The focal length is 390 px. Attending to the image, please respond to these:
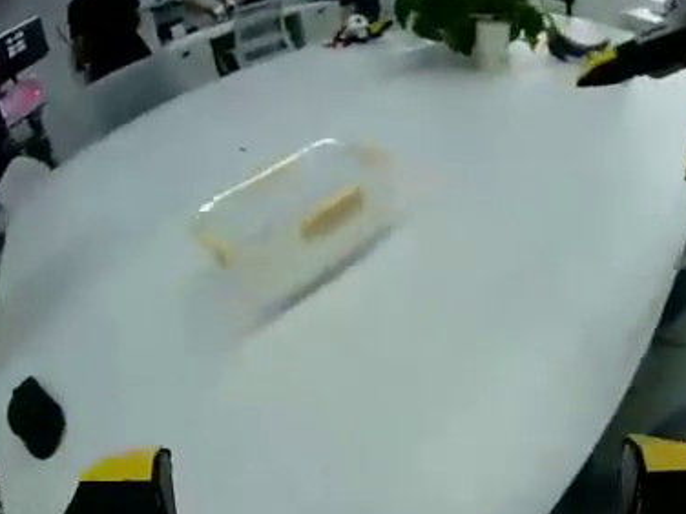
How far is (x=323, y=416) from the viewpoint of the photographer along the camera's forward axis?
0.834ft

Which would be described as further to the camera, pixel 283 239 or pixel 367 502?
pixel 283 239

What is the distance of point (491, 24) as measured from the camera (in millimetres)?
656

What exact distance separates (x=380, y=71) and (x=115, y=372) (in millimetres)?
769

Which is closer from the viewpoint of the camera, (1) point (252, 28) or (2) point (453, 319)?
(2) point (453, 319)

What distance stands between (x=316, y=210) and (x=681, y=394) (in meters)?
0.323

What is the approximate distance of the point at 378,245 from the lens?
37.3 cm

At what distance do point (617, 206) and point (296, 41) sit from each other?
3.047 meters

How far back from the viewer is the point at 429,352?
0.276 m

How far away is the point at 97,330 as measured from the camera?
0.358 meters

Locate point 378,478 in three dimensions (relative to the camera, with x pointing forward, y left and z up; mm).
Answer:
(215, -19, -139)

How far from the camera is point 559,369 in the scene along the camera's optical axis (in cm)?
24.1

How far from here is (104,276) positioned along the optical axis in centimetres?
42.6

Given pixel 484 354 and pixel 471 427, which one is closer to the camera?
pixel 471 427

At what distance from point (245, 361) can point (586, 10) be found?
5.729 metres

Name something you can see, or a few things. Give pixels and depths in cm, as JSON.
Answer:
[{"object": "white tabletop", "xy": [407, 380], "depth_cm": 26.3}]

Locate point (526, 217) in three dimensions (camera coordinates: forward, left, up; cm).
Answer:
(36.7, -18.8, 4.2)

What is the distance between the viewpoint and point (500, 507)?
0.182m
